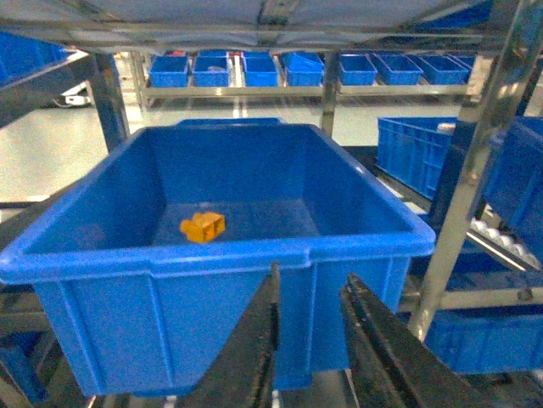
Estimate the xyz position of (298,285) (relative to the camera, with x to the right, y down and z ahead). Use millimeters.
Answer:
(14, 64, 295)

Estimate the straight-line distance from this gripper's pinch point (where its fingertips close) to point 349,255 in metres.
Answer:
0.19

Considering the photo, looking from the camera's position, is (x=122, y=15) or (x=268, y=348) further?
(x=122, y=15)

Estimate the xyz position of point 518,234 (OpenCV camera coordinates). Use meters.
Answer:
(0.427, 0.042, 0.615)

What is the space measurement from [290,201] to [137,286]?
1.699ft

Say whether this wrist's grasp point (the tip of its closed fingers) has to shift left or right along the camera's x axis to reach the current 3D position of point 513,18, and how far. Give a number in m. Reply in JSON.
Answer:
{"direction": "right", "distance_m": 0.207}

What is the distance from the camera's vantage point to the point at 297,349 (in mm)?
335

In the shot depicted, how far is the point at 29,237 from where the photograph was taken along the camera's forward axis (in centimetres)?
28.8

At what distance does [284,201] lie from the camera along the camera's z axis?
2.514 feet

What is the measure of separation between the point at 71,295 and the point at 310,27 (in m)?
0.50

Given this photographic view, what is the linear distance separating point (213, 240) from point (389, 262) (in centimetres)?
39.4

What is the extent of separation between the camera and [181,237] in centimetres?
63.8

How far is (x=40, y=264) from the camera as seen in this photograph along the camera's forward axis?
0.833 feet

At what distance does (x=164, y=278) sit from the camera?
27.1cm

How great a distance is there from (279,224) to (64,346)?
1.420 ft

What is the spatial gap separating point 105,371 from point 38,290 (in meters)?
0.11

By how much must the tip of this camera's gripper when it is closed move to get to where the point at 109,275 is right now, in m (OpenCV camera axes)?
(-0.141, 0.027, 0.160)

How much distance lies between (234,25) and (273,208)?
0.35 metres

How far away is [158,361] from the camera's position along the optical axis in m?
0.32

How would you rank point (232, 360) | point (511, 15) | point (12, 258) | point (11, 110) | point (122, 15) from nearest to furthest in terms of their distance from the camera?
point (232, 360), point (12, 258), point (511, 15), point (122, 15), point (11, 110)

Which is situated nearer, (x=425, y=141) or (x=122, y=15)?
(x=122, y=15)

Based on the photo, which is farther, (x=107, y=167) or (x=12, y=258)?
(x=107, y=167)

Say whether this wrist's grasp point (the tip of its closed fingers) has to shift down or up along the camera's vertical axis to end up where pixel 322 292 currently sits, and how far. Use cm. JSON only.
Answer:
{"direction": "down", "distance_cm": 5.1}

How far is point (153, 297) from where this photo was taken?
27.8 centimetres

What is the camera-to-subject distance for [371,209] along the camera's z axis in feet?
1.31

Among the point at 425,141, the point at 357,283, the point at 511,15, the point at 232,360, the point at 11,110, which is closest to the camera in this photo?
the point at 232,360

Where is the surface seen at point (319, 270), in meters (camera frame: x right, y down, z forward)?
(0.032, 0.051, 0.292)
